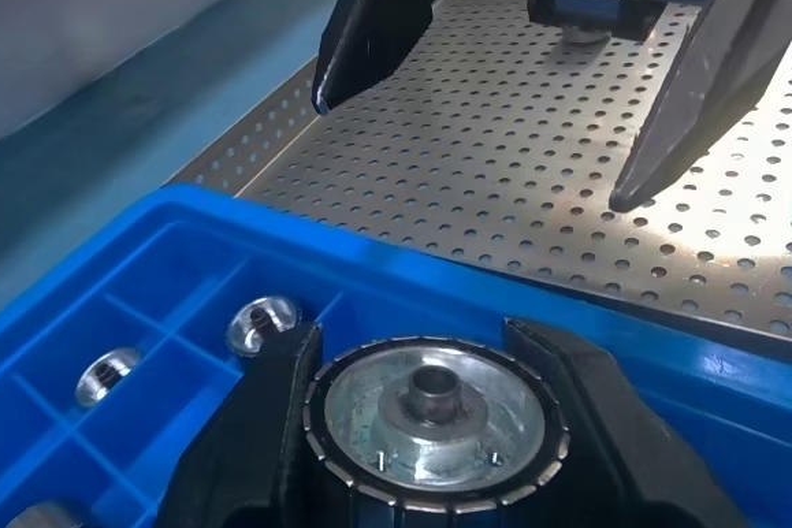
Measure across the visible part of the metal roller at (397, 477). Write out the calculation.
Physical size ≈ 3.1 cm
Opposite edges: (312, 477), (551, 477)
Apparent size = 551 - 312 = 239 px
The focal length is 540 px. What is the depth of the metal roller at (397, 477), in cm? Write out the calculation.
Distance from the camera = focal length * physical size / apparent size = 540 * 3.1 / 239 = 7.0 cm
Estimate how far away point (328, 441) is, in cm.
7.3
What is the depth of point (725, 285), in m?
0.22
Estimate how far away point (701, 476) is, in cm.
6.2
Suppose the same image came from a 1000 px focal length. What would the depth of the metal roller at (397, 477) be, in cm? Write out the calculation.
Distance from the camera = focal length * physical size / apparent size = 1000 * 3.1 / 239 = 13.0 cm
